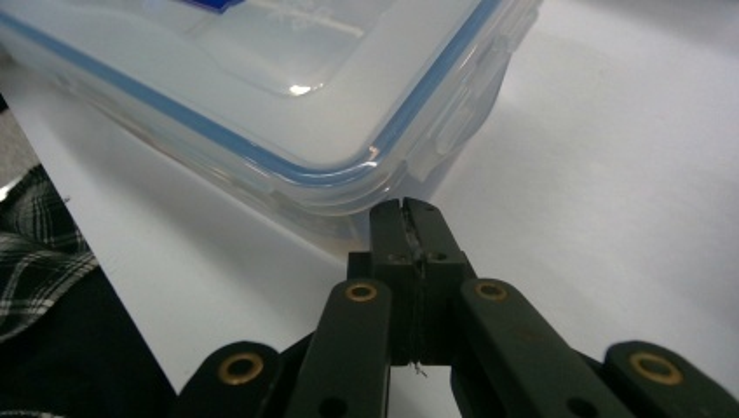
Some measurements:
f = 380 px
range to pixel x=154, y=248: 16.6 cm.
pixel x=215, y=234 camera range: 16.5 cm.
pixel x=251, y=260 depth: 15.7 cm.
